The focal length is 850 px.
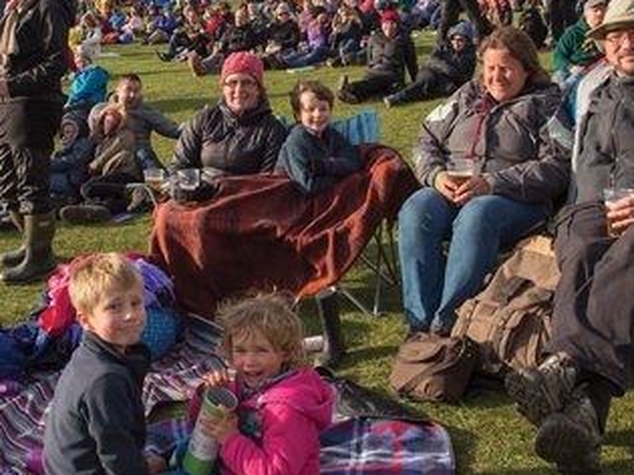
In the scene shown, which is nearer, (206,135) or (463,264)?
(463,264)

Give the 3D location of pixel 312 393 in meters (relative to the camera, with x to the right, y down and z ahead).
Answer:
(-0.02, 0.58, 3.22)

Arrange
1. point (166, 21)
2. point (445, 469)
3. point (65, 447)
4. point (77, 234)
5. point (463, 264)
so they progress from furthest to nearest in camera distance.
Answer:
point (166, 21)
point (77, 234)
point (463, 264)
point (445, 469)
point (65, 447)

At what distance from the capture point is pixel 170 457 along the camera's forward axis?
3.62m

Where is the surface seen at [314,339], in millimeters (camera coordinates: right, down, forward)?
(-24, 588, 4998)

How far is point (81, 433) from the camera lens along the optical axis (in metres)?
2.99

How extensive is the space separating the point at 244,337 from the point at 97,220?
472cm

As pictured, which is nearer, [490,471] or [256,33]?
[490,471]

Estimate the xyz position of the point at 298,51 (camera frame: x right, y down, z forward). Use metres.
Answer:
(-0.41, -3.87, 17.76)

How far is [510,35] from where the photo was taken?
520cm

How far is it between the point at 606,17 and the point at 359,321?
223 centimetres

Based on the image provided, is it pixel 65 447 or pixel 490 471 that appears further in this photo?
pixel 490 471

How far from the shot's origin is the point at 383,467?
3.63 meters

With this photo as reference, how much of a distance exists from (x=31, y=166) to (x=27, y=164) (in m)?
0.04

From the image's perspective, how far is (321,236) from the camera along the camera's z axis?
5109 mm

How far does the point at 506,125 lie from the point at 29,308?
3.30 meters

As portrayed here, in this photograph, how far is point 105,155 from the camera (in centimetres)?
818

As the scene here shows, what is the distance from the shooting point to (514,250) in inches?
201

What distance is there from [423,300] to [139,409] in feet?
6.94

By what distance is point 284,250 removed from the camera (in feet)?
17.0

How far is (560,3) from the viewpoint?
12.8 m

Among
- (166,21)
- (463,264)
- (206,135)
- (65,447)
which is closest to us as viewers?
(65,447)

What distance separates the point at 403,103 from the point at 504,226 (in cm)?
808
